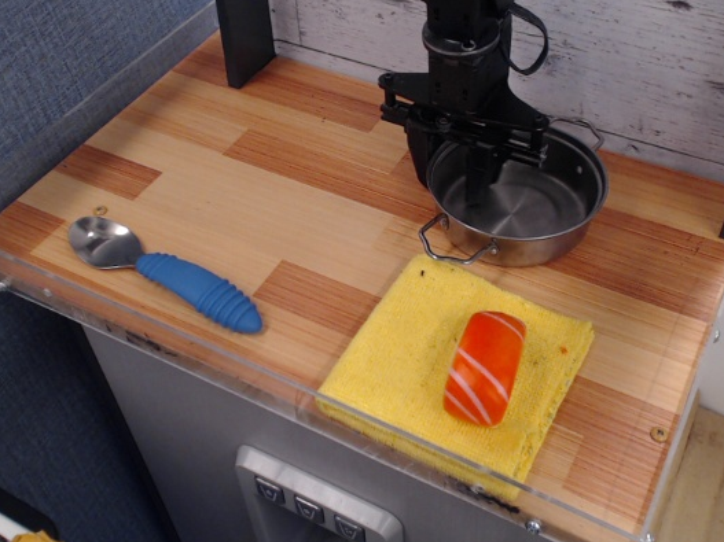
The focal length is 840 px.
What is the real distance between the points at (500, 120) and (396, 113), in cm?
7.0
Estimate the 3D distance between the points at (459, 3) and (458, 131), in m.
0.087
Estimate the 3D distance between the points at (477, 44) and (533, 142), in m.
0.066
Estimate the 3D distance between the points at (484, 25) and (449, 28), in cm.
1.7
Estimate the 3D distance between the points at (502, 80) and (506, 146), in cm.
4.0
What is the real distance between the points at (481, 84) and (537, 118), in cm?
3.6
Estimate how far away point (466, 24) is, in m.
0.416
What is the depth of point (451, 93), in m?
0.452
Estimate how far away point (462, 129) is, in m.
0.477
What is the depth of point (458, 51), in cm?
42.1
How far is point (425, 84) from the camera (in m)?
0.478
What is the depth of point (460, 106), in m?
0.455
